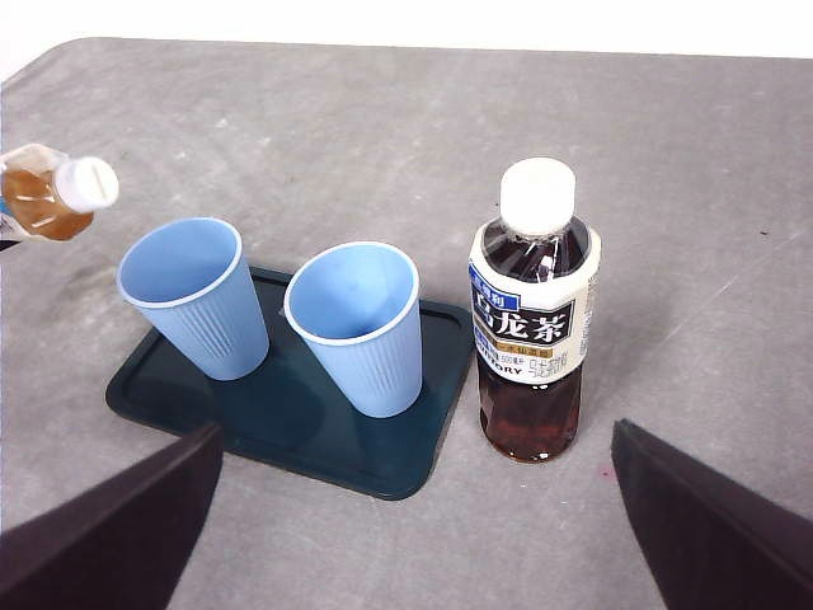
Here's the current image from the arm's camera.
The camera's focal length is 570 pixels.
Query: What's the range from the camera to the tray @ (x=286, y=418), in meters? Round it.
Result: 0.41
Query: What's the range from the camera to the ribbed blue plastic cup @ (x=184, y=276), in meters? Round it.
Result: 0.42
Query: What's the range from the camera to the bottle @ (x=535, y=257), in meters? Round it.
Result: 0.25
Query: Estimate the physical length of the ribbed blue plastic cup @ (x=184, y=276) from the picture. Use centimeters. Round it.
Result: 12
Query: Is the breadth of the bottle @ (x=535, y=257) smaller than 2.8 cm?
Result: No.
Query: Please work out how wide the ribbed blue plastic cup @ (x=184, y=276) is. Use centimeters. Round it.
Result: 7
